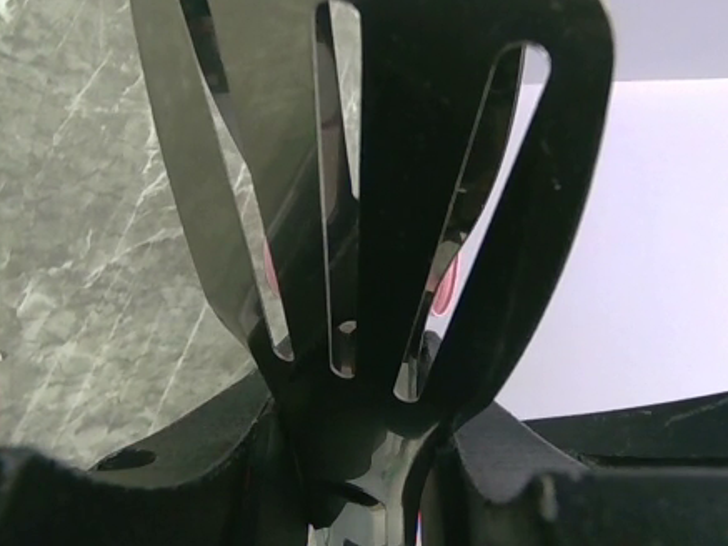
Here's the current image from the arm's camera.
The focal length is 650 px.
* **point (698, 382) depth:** 79.5 centimetres
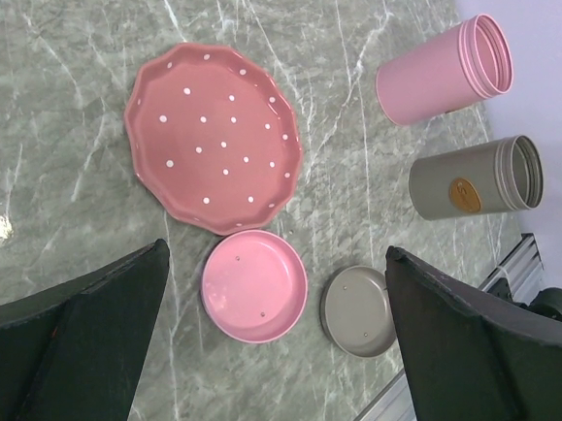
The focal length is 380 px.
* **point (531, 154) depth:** 53.4 centimetres
